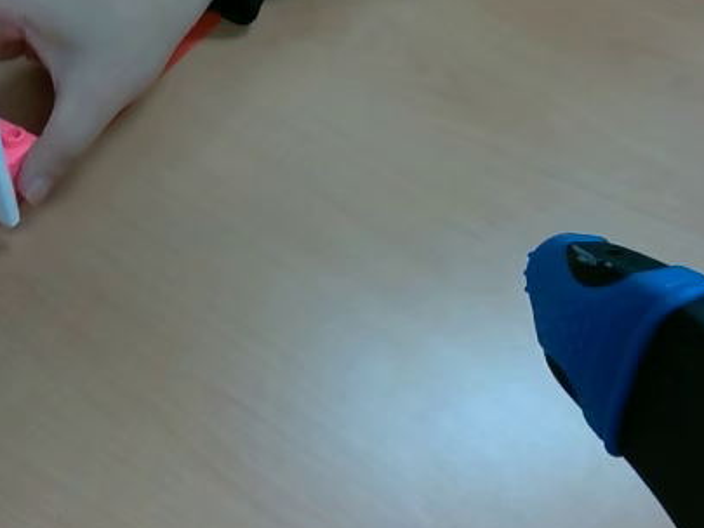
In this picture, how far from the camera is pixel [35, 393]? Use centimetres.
In camera coordinates, pixel [35, 393] has a depth of 28.2 centimetres.
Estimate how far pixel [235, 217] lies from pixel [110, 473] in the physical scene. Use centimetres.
The distance separating pixel [110, 473] and pixel [235, 217] is roughly 13.2 centimetres.
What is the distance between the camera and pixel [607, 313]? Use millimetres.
From the lens, pixel [607, 313] is about 94 millimetres away.
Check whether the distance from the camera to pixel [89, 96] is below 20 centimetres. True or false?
false
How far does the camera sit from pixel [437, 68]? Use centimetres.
The distance from the camera to pixel [437, 68] is 41.0 centimetres.
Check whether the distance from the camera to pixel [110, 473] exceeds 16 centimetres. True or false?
true
